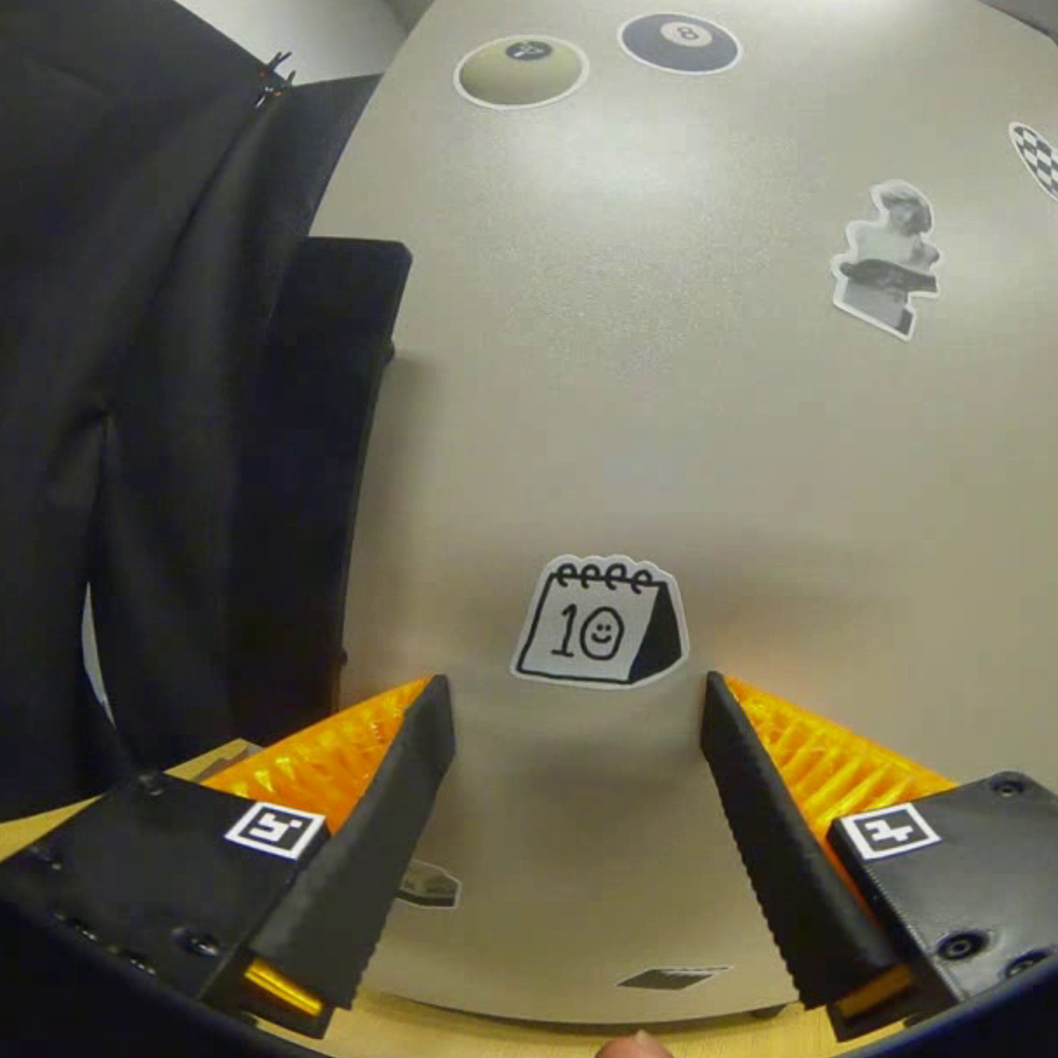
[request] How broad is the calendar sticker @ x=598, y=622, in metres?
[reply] About 0.044 m.
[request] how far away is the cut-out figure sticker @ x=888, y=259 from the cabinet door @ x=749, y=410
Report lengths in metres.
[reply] About 0.081 m.
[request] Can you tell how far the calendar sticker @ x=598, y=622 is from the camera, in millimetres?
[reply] About 145 mm.
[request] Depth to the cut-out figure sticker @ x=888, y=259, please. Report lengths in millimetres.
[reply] About 152 mm.
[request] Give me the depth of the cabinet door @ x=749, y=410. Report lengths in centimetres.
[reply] About 14.9 cm.
